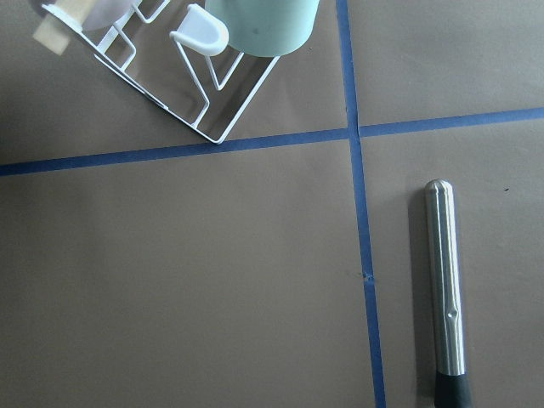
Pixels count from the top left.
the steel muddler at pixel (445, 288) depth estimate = 34.6 cm
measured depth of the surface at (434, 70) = 35.5 cm
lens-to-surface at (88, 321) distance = 35.6 cm
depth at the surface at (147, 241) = 35.4 cm
